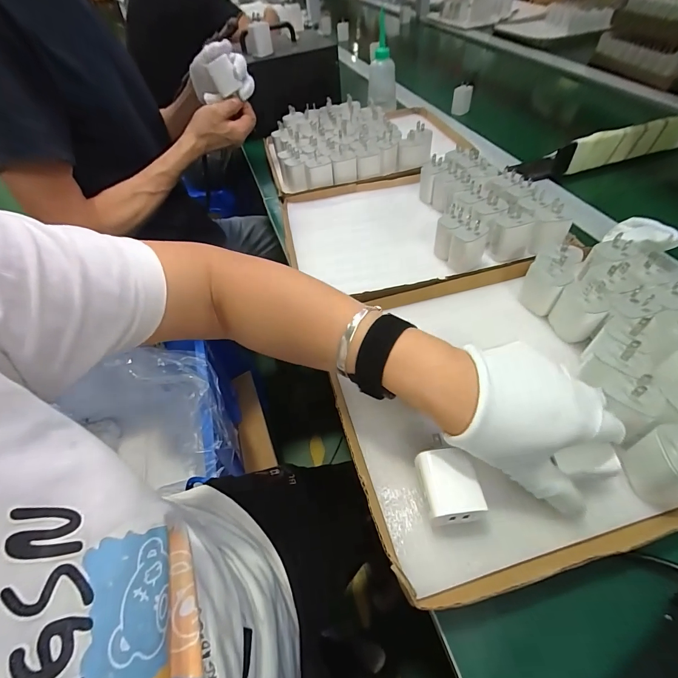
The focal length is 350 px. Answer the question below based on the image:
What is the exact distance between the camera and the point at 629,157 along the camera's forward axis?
61.5 centimetres

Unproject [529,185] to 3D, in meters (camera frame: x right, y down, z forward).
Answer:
(0.248, -0.200, 0.461)

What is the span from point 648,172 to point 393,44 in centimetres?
150.5

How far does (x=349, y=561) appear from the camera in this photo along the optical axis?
1.879 ft

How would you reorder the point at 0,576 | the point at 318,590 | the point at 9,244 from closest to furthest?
the point at 0,576, the point at 9,244, the point at 318,590

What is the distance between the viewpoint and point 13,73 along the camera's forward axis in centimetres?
42.6

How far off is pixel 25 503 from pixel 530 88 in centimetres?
187.9

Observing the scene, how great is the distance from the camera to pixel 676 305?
323 millimetres

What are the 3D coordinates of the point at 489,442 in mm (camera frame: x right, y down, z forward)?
(96, 66, 226)

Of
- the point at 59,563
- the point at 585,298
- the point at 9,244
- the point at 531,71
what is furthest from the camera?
the point at 531,71

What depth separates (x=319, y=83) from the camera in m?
0.76

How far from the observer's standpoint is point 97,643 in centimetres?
16.4

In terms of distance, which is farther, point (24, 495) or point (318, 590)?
point (318, 590)

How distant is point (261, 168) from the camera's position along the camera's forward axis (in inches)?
28.83

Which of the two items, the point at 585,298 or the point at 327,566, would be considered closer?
the point at 585,298

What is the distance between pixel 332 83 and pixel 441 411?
2.650 feet

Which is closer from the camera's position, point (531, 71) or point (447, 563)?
point (447, 563)

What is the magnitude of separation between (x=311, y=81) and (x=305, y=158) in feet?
0.97

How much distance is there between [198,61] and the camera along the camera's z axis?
1.914 ft

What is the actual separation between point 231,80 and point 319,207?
0.25 metres

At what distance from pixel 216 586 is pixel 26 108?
575 millimetres

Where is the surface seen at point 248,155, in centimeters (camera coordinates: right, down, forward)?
(-19.6, -39.7, 76.3)

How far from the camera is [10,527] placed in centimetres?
15.1
